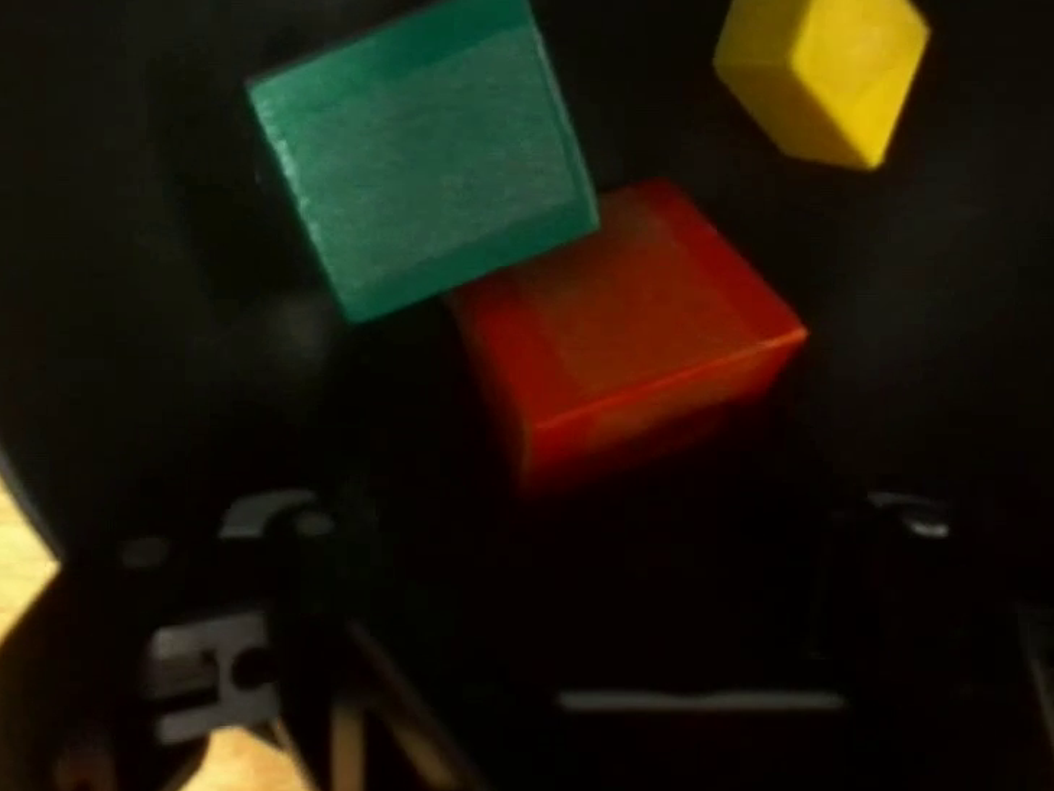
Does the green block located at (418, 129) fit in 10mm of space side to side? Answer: no
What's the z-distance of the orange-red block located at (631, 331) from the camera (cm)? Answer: roughly 14.6cm
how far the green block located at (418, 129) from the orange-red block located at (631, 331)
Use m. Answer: roughly 0.041m
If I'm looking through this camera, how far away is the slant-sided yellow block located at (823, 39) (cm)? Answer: roughly 14.7cm
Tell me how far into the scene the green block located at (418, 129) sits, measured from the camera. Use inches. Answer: roughly 5.2in
